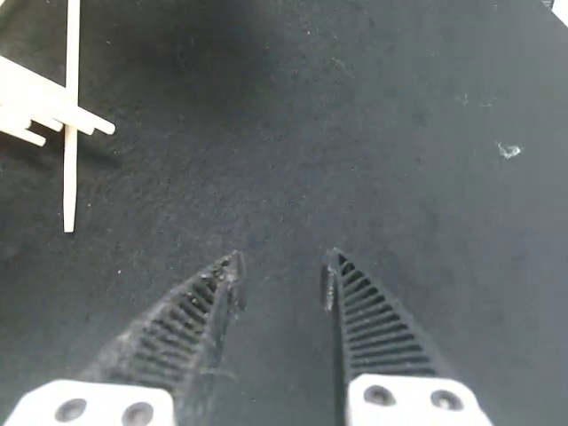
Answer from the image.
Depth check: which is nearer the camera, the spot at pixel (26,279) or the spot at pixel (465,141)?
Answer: spot at pixel (26,279)
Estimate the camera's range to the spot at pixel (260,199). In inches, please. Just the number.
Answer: 9.8
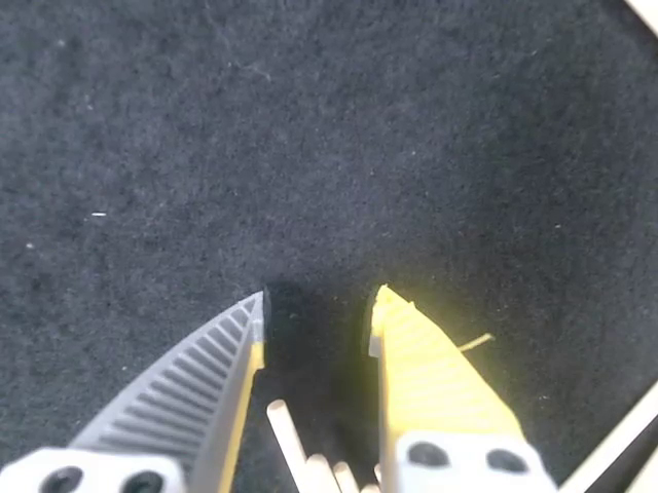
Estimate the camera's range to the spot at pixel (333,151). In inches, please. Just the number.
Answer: 4.5
